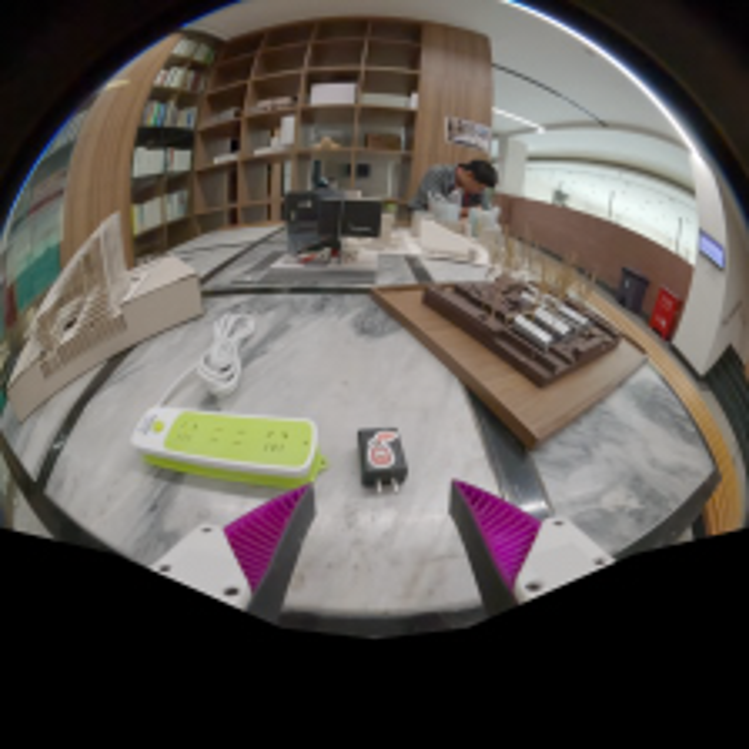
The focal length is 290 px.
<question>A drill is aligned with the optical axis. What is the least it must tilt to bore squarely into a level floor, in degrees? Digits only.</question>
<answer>53</answer>
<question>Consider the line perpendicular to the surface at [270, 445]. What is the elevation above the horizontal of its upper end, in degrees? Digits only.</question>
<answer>90</answer>
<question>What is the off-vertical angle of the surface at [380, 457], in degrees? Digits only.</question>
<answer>88</answer>
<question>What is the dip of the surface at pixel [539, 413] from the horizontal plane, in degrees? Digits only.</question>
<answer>1</answer>
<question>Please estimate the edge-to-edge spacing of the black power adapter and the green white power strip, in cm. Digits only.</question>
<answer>3</answer>
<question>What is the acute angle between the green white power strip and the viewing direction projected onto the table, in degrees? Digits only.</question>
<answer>86</answer>
